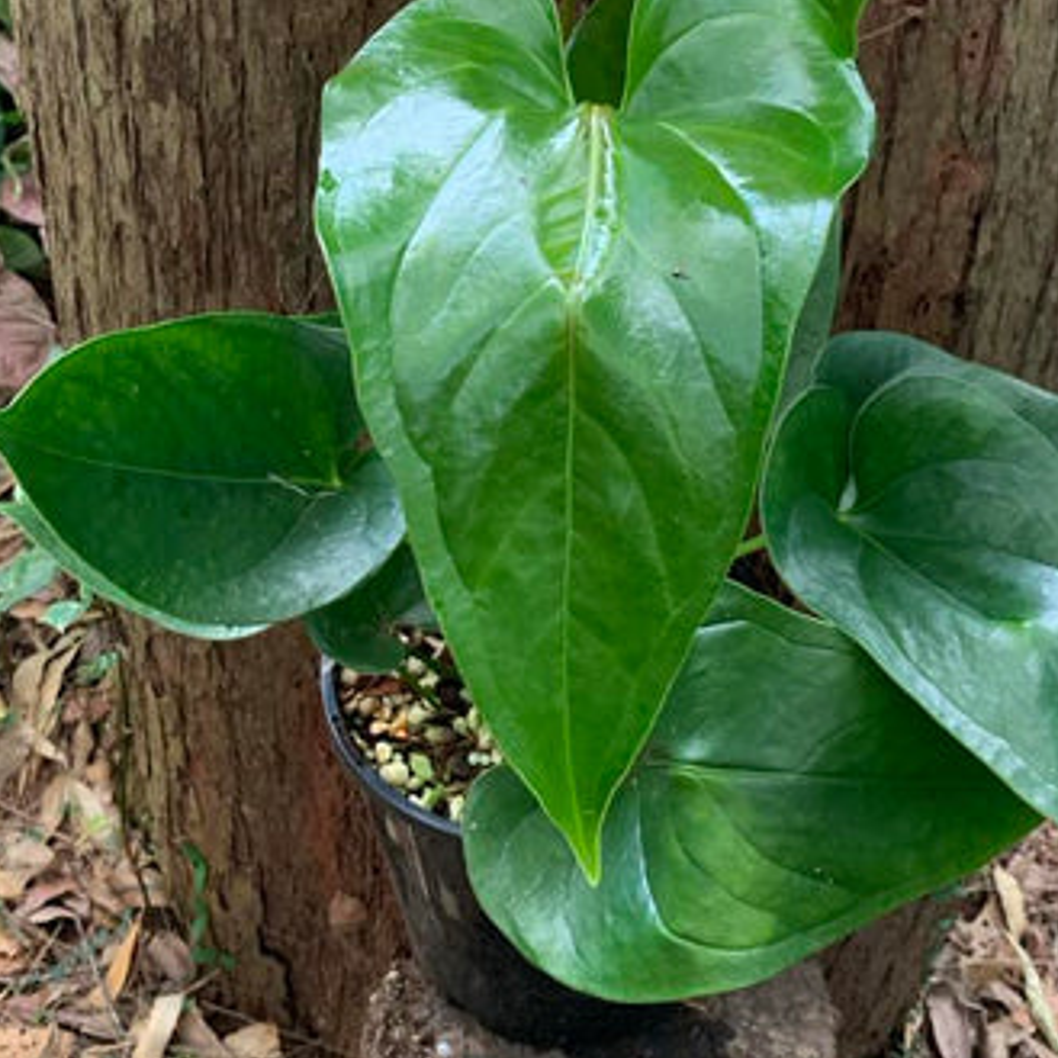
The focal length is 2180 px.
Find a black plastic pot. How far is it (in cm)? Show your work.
Position in the image: (467, 924)
Endpoints: (323, 660), (570, 1046)
Size in the image = sqrt((570 - 323)**2 + (1046 - 660)**2) = 458 px
True size ~ 14.8 cm
Depth = focal length * true size / size in the image = 2180 * 14.8 / 458 = 70.4 cm
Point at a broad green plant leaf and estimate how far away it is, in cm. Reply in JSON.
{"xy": [583, 323], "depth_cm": 47.2}
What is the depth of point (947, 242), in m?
0.75
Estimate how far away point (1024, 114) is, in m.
0.73
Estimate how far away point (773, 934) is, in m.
0.58
